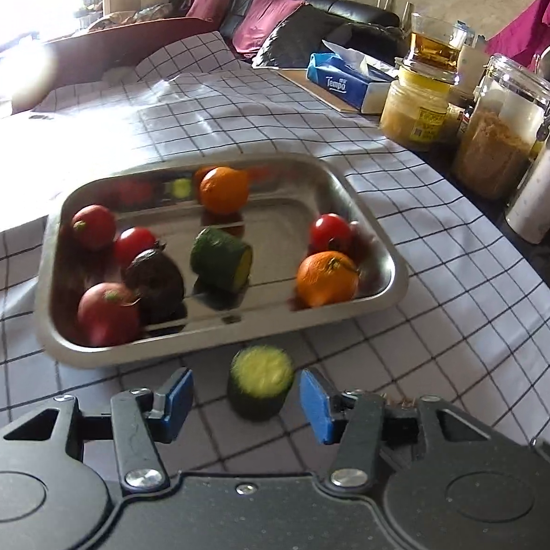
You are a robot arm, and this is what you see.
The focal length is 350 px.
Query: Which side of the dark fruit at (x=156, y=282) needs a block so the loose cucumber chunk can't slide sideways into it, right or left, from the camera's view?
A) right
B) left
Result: A) right
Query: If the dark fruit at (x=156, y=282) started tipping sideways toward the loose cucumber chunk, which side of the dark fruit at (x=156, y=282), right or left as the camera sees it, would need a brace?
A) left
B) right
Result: B) right
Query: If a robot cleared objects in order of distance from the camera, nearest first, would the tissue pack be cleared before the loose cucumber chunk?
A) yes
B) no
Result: B) no
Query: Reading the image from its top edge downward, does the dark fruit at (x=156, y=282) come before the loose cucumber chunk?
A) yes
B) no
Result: A) yes
